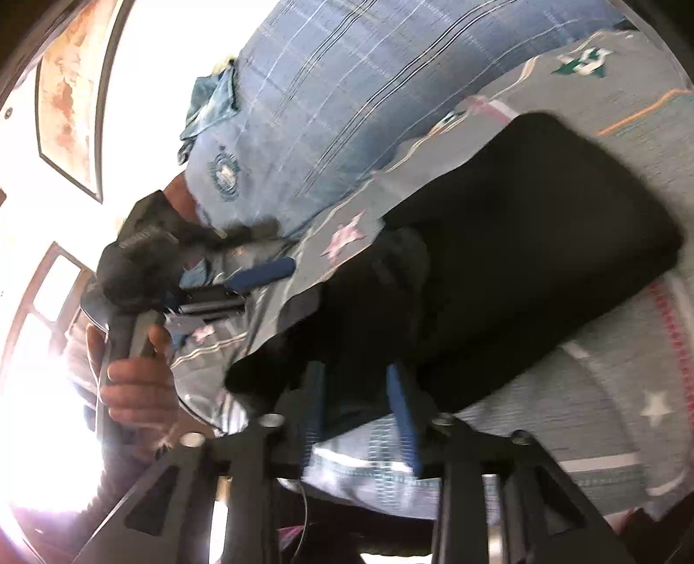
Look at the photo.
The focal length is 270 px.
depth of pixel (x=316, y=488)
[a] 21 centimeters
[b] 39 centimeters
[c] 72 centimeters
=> [a]
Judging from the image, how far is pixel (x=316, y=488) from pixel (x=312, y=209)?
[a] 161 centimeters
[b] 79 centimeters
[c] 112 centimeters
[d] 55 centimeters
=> [d]
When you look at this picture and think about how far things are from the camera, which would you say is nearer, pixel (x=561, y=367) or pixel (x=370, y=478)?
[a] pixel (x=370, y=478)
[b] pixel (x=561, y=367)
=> [b]
